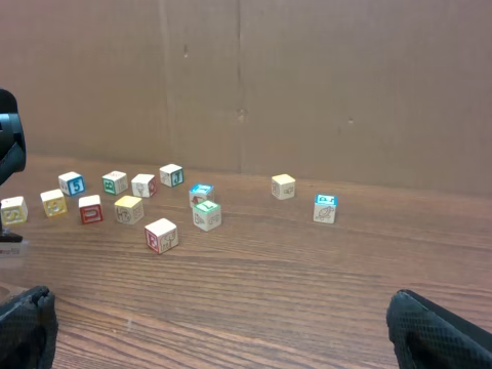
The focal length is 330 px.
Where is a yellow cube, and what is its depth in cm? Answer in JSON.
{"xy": [12, 205], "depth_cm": 49.0}
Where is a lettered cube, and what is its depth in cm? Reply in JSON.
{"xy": [161, 230], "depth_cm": 42.1}
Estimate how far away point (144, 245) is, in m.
0.439
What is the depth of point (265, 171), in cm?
63.5
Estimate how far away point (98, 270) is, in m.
0.396
